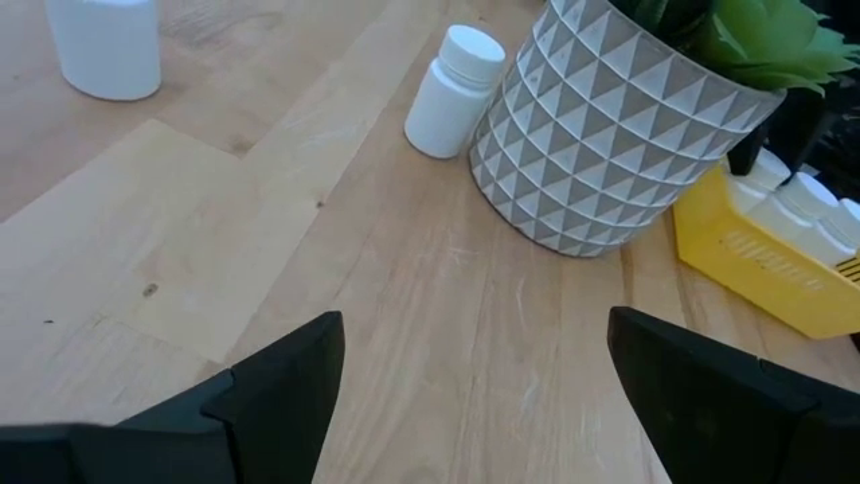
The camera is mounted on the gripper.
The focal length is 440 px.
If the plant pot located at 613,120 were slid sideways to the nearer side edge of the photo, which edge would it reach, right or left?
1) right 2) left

1) right

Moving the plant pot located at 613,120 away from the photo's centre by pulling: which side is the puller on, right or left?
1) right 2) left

1) right

